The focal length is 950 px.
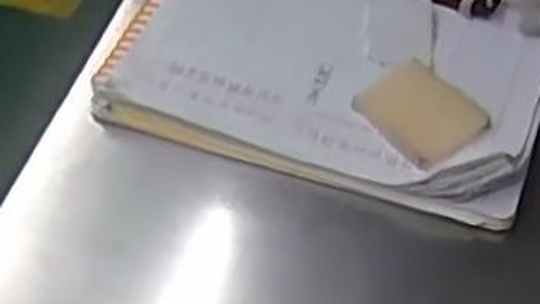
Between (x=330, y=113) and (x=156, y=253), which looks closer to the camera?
(x=156, y=253)

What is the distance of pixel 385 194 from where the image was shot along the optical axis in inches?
17.01

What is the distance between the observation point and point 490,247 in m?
0.43

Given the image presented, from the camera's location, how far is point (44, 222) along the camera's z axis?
43.3cm

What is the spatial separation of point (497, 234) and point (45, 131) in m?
0.23

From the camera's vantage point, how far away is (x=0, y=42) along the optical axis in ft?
1.78

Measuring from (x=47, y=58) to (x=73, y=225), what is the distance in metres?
0.14

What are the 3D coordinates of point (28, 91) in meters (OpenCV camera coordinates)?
(-0.130, -0.033, 0.516)

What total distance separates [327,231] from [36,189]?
14.1 centimetres

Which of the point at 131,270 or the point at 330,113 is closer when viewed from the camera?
the point at 131,270

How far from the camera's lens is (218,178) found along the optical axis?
1.445 feet

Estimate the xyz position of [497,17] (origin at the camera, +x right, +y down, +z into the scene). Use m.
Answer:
(0.119, -0.070, 0.493)

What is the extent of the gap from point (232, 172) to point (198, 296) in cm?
6.8

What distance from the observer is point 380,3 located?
1.650ft

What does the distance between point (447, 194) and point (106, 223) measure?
0.507 feet

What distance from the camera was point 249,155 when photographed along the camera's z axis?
1.460ft

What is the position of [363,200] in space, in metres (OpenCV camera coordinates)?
(0.043, 0.022, 0.435)

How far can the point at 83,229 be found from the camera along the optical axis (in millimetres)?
430

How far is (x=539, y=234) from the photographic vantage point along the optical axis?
429 mm

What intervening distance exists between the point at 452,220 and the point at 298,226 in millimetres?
70
